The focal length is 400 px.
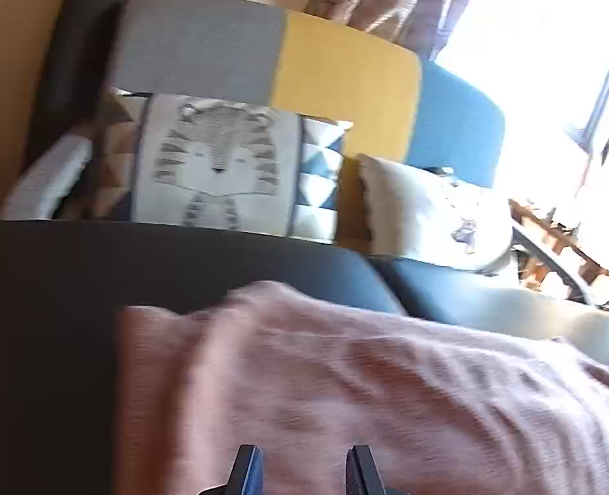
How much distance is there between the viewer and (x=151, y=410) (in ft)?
0.565

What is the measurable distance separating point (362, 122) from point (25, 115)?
2.918 feet

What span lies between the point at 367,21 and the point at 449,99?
1.034 ft

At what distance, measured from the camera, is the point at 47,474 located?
141 millimetres

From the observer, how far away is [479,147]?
3.587 ft

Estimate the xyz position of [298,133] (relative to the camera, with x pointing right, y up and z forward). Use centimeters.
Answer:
(-1.2, 23.8, 81.1)

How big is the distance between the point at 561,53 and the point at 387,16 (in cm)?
97.7

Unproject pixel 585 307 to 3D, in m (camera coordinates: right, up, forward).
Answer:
(0.550, -0.083, 0.641)

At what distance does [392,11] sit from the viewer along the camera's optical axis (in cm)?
97.3

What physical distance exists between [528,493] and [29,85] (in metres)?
1.264

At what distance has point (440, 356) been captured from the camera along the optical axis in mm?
256

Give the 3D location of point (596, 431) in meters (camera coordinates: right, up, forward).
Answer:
(0.235, -0.129, 0.230)

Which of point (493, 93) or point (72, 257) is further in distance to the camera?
point (493, 93)

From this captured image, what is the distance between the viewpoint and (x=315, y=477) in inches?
6.35

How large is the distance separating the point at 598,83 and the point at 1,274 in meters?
2.252

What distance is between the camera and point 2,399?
0.168 m

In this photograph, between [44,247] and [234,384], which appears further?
[44,247]

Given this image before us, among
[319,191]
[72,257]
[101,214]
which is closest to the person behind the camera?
[72,257]

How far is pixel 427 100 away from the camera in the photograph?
3.274 ft

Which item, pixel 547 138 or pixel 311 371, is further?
pixel 547 138

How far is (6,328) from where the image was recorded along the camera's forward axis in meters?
0.216

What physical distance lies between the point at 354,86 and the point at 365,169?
0.212 meters

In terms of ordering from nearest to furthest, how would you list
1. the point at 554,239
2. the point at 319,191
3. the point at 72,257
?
the point at 72,257, the point at 319,191, the point at 554,239
